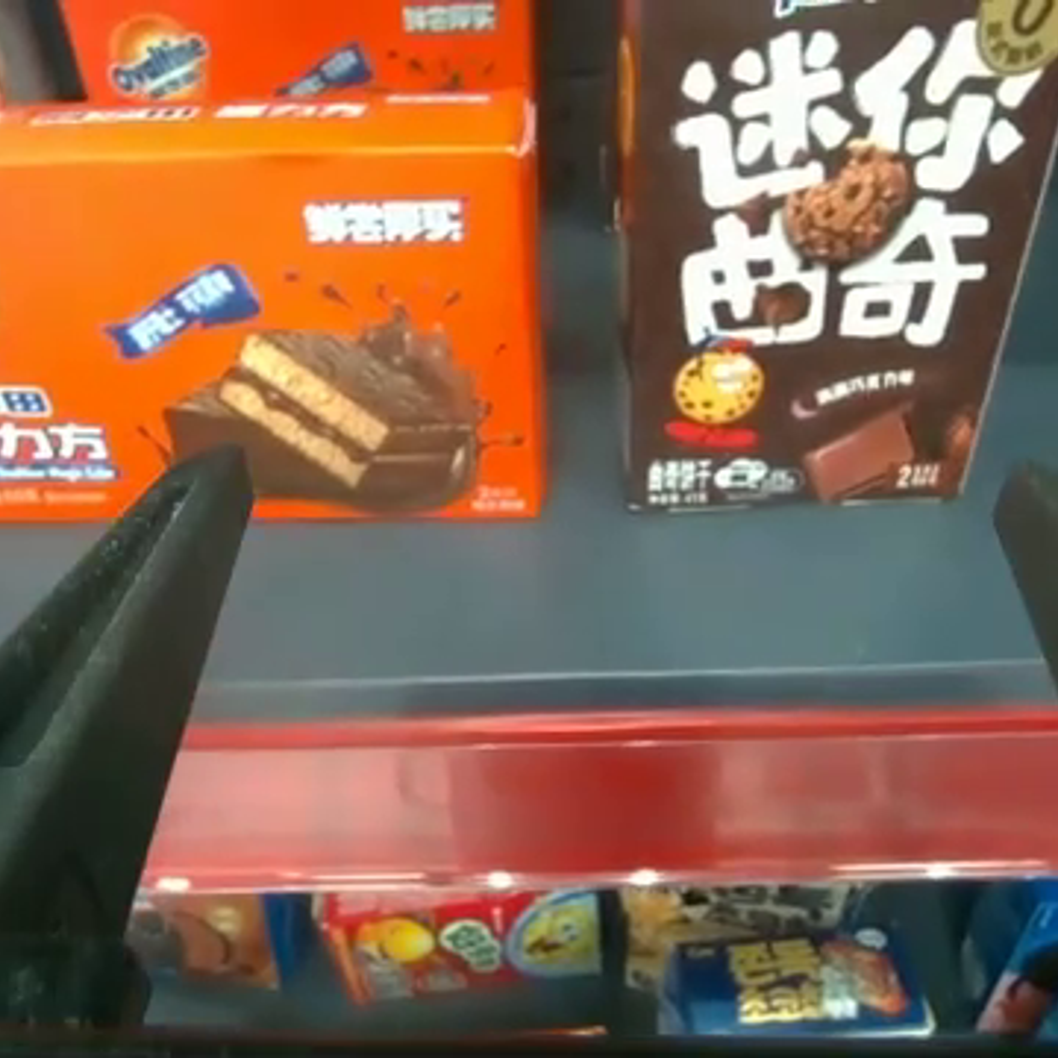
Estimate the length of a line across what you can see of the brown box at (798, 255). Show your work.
True size ≈ 9.1 cm
Edges: (627, 255), (1027, 255)
Apparent size = 1027 - 627 = 400 px
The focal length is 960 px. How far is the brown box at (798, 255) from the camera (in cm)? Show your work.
Depth = focal length · true size / apparent size = 960 · 9.1 / 400 = 21.8 cm
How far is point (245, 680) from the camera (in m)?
0.218
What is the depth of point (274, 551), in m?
0.252
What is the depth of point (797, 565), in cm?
24.1
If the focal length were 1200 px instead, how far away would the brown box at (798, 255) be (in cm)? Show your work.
Depth = focal length · true size / apparent size = 1200 · 9.1 / 400 = 27.3 cm
